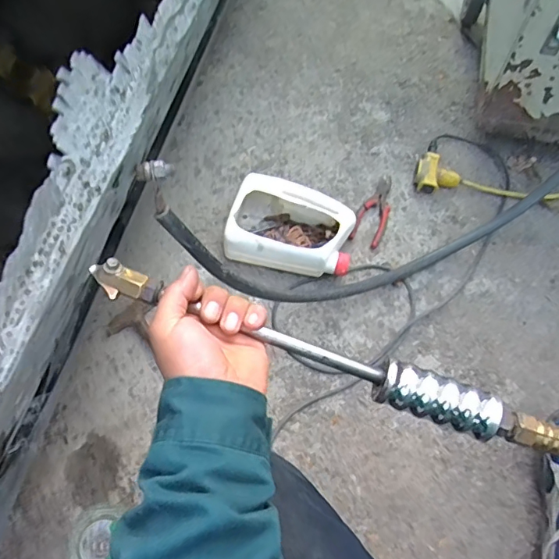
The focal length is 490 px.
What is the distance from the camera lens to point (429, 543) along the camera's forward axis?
72.3cm

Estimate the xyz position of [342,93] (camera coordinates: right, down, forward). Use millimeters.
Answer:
(148, -438, 1144)

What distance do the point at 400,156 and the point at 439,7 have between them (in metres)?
0.54

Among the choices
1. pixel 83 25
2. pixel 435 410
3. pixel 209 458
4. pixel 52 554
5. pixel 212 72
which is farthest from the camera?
pixel 212 72

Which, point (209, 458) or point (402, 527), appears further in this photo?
point (402, 527)

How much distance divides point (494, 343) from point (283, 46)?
86.7 cm

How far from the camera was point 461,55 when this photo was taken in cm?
120.8

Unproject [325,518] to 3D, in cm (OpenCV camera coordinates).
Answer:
(5.1, 26.8, 54.5)

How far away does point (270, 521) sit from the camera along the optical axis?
12.24 inches

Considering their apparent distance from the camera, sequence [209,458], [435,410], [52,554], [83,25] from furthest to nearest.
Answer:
1. [83,25]
2. [52,554]
3. [435,410]
4. [209,458]

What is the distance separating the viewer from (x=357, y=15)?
1.27 meters

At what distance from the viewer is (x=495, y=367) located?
0.86 meters

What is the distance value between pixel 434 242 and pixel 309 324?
0.31m

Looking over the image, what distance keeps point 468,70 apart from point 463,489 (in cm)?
94.0

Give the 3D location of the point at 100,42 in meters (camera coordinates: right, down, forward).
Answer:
(-0.309, -0.408, 0.838)

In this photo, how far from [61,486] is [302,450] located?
1.235 feet

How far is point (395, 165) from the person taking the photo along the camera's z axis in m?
1.05

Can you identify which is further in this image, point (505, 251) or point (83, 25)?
point (505, 251)

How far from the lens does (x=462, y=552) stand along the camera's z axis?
2.354 feet

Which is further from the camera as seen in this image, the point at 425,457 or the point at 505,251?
the point at 505,251

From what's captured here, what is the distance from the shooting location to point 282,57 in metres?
1.20

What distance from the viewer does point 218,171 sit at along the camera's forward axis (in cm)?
103.1

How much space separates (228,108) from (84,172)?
0.74 meters
